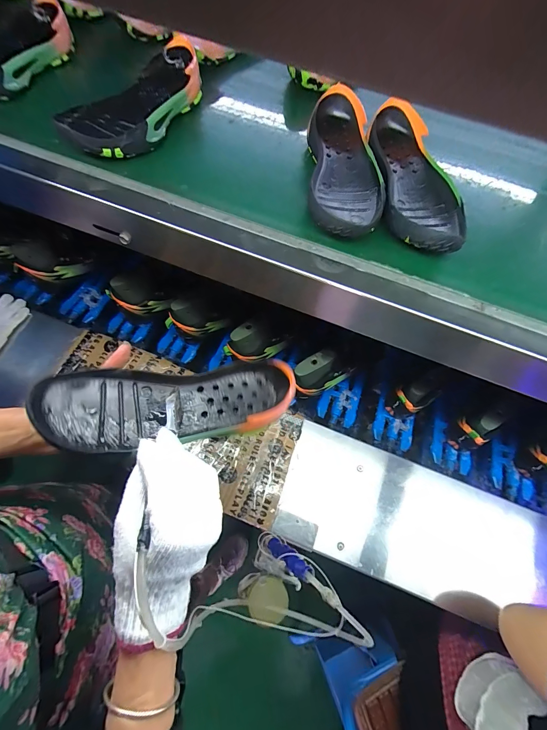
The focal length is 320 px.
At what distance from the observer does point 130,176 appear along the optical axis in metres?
0.452

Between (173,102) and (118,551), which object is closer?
(118,551)

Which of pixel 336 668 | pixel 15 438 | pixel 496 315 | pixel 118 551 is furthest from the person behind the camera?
pixel 336 668

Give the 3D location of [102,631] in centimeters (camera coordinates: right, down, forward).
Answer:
(-20.0, 31.2, 37.2)

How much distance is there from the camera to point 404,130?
489mm

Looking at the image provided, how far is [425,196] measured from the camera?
452 millimetres

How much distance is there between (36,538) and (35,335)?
1.892 ft

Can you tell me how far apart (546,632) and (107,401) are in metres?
0.668

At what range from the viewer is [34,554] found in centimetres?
34.4

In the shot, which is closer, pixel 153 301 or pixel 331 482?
pixel 331 482

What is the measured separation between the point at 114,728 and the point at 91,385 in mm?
288

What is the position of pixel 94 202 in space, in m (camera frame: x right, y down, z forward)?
(-0.243, -0.221, 0.430)

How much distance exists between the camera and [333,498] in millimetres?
646

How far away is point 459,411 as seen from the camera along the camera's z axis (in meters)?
0.746

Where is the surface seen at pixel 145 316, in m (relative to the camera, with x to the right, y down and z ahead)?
(-0.318, -0.120, 0.789)

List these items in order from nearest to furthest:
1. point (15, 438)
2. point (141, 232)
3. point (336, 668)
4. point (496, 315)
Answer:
point (15, 438) < point (496, 315) < point (141, 232) < point (336, 668)

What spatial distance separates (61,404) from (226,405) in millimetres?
177

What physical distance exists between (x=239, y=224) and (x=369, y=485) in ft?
1.821

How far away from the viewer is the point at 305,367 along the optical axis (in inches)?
25.92

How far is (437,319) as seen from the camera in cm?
37.7

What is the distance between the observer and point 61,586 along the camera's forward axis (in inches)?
13.37

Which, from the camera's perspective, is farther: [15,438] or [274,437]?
[274,437]

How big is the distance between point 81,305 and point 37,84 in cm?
43.5
